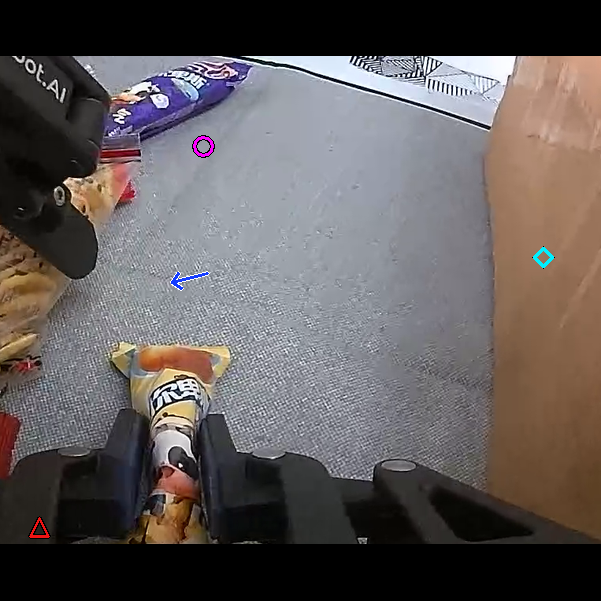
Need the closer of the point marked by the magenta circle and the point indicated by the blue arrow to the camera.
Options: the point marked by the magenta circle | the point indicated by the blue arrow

the point indicated by the blue arrow

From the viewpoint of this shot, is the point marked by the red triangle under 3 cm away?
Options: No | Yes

No

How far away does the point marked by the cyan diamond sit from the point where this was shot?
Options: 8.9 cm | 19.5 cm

19.5 cm

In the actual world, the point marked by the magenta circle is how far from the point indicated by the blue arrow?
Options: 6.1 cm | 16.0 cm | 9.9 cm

9.9 cm

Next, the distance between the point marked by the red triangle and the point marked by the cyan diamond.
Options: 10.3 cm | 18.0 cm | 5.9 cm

18.0 cm

